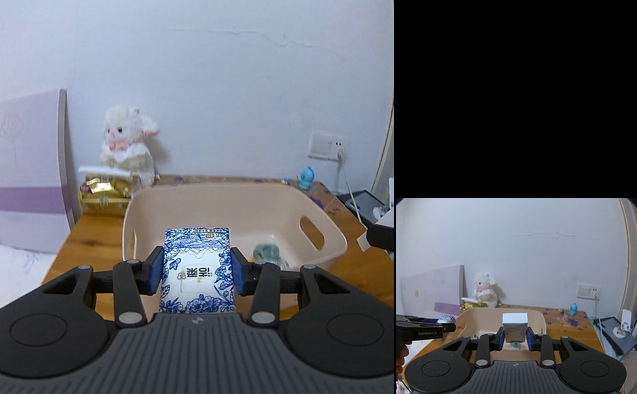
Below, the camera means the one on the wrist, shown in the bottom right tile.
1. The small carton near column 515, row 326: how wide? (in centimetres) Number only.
2.7
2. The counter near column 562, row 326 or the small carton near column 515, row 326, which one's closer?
small carton
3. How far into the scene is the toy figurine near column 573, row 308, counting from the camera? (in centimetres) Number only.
59.8
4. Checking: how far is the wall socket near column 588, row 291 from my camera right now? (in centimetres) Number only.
60.4
